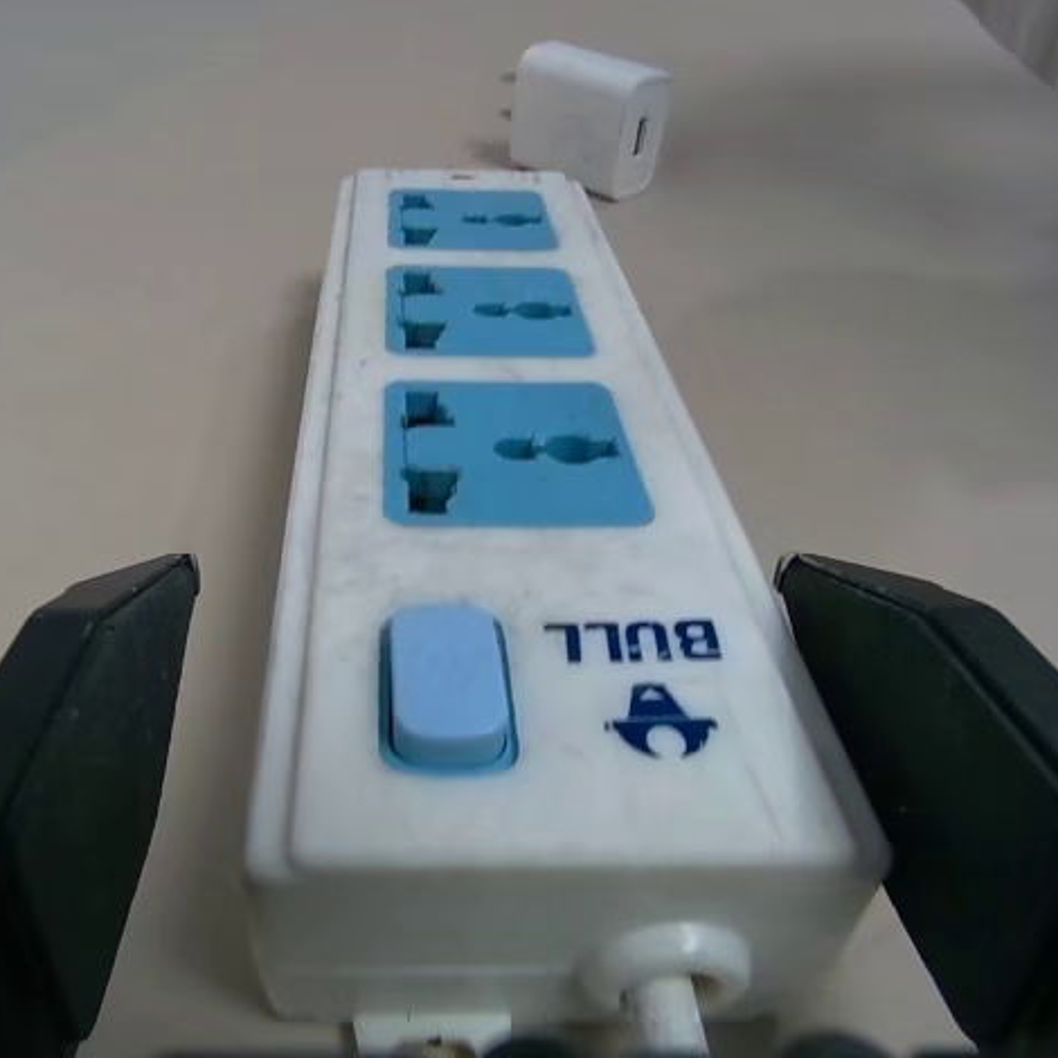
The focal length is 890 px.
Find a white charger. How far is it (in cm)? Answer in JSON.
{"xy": [590, 111], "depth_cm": 26.2}
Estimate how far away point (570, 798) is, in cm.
7.6
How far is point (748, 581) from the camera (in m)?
0.10
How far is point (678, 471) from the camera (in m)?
0.11
